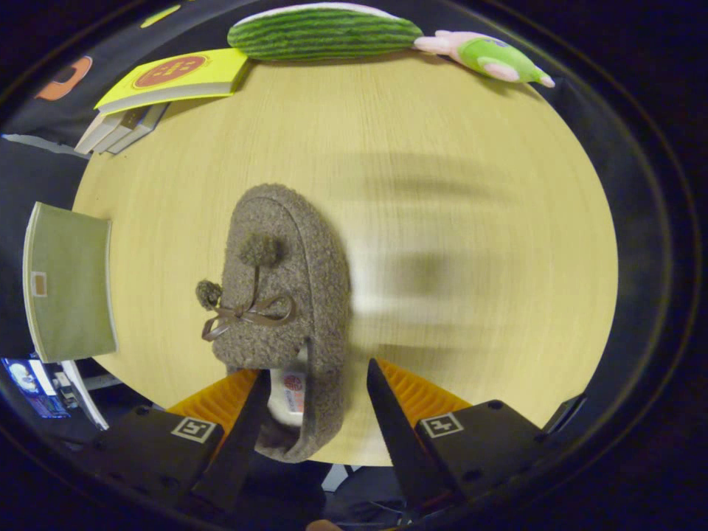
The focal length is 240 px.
The depth of the brown fleecy slipper located at [286, 295] is 0.13 m.
Taking depth into account, the brown fleecy slipper located at [286, 295] and the spot at [420, 245] are 0.11 m apart.
The spot at [151, 338] is at a depth of 0.22 m.
The round table located at [470, 133] appears at a camera distance of 0.19 m.
Looking through the camera, the spot at [404, 298] is about 0.18 m away.
The distance between the lens and the spot at [346, 140] is 0.21 m.
